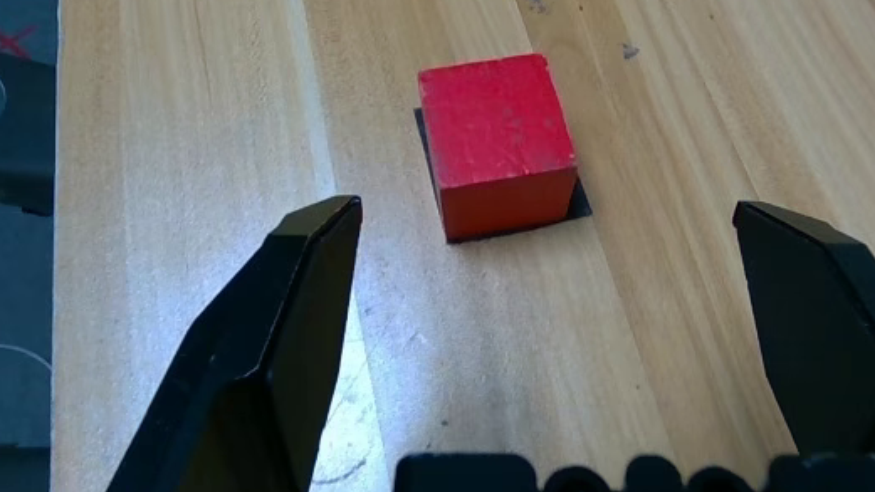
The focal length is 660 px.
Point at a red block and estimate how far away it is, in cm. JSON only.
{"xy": [499, 146], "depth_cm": 18.4}
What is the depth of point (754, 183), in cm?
22.4
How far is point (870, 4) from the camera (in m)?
0.26
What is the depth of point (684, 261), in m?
0.21
